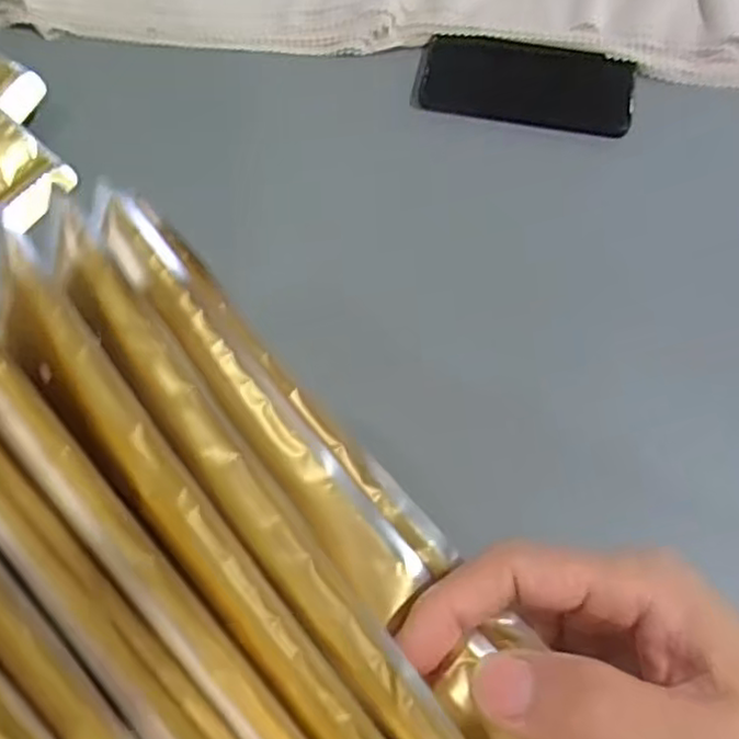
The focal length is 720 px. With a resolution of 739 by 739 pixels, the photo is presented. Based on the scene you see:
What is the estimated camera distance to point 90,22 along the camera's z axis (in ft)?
2.03

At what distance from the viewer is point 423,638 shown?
0.694 feet

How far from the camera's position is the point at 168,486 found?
20.5 cm

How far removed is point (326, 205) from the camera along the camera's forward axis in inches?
23.15

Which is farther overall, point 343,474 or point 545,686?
point 343,474

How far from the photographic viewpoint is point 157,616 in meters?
0.20

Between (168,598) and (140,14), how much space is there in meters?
0.58

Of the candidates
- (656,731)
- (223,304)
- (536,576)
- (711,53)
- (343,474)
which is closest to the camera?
(656,731)

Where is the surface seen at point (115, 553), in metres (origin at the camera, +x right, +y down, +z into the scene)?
(-0.071, 0.051, 0.199)

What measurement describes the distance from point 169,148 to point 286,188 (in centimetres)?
9.8

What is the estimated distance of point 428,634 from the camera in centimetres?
21.2

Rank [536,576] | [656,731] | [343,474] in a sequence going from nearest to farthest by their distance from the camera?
[656,731] < [536,576] < [343,474]

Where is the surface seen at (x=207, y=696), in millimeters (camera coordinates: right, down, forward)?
(-43, 87, 190)

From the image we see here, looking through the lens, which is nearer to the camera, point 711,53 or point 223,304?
point 223,304

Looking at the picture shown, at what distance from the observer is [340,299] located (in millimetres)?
604

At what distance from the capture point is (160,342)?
0.23m

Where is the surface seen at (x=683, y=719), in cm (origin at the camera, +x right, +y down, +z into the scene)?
(7.6, 8.5, 17.4)

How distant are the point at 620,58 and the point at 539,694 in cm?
53.8

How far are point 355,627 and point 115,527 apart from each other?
7.3 cm

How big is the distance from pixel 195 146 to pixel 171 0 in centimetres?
15.3

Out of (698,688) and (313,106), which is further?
(313,106)

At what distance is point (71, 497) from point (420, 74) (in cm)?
48.7

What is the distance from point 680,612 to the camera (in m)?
0.20
